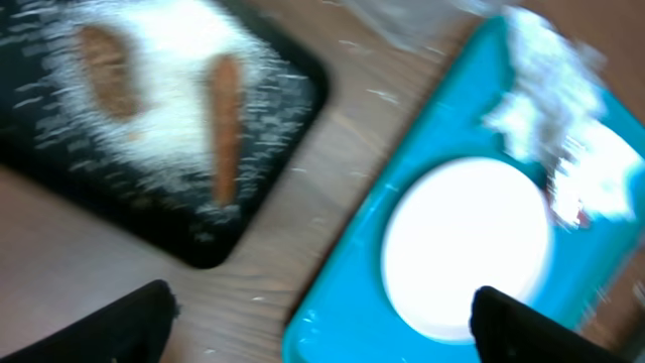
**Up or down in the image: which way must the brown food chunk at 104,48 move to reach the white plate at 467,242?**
Down.

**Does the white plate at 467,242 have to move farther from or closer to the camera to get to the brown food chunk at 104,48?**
Closer.

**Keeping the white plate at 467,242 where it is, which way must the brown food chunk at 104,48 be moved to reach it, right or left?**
Right.

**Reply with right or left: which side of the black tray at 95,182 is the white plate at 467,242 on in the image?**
Right.

